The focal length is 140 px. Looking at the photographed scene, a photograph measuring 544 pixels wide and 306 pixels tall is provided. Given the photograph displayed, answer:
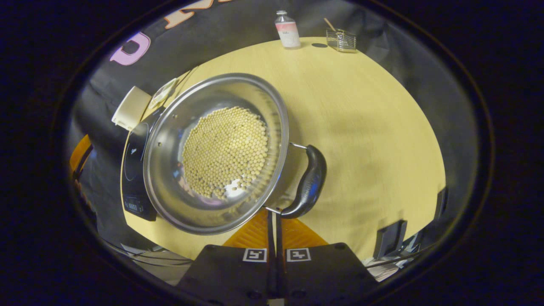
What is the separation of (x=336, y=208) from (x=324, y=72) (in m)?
0.31

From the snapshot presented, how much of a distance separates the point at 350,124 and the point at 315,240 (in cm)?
19.5

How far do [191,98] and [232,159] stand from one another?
16.9 cm

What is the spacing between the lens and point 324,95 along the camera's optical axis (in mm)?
219

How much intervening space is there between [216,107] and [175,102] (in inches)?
3.67

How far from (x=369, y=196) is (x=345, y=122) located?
0.14 metres

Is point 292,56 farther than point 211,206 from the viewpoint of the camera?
Yes

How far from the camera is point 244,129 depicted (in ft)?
0.73

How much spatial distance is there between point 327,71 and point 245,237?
363 mm

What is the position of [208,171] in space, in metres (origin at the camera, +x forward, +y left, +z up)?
(0.217, 0.110, -0.030)

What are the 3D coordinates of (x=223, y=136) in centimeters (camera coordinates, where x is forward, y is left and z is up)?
(23.0, 8.7, 4.0)

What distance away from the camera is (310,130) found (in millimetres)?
204

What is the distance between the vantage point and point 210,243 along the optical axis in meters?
0.18

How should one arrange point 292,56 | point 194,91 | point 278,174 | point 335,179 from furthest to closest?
1. point 292,56
2. point 194,91
3. point 335,179
4. point 278,174

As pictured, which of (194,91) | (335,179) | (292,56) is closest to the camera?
(335,179)

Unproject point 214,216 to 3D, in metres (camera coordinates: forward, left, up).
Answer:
(0.170, 0.085, -0.101)

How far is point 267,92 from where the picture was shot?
165mm

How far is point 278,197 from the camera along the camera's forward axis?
18.5 cm

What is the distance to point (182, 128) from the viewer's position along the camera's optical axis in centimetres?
24.7

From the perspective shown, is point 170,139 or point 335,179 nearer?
point 335,179

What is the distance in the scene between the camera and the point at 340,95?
212 mm

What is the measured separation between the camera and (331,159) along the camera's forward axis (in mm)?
182

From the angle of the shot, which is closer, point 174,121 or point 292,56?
point 174,121
